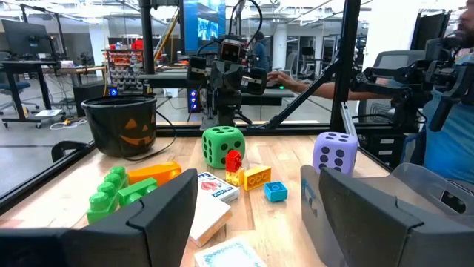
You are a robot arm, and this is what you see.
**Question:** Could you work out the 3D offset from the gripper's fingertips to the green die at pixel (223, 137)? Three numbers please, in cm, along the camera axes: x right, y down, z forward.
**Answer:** [-4.4, -1.5, 41.2]

